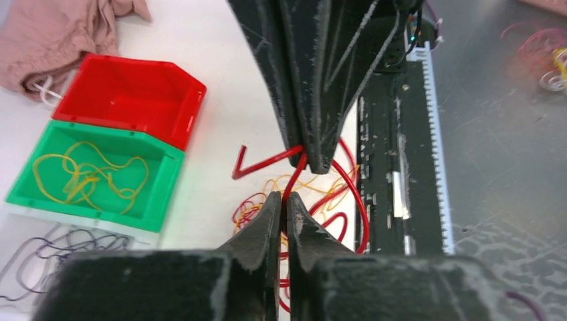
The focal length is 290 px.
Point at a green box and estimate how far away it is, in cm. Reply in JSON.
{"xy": [121, 144], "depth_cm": 41.1}
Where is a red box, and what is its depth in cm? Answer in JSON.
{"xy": [128, 93], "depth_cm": 50.0}
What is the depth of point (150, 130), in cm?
39.4
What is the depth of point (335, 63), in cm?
11.0
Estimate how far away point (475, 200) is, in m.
0.421
